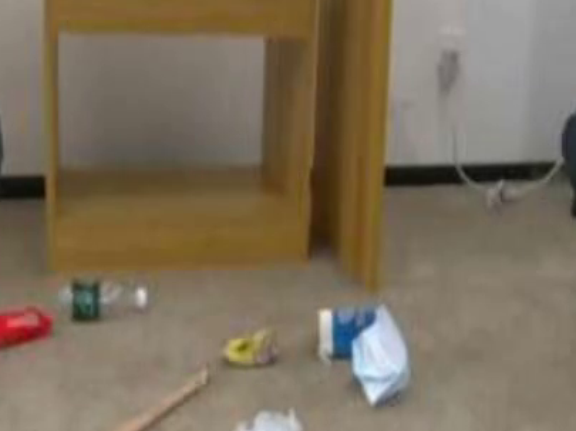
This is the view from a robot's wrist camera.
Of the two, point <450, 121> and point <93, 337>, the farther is point <450, 121>.
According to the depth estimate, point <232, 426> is 1.03 metres from the camera.
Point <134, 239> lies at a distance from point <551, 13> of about 1.47 metres.
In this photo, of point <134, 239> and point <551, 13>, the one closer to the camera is point <134, 239>.
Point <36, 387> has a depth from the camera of 1.06 metres.
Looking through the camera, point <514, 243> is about 1.77 metres away.
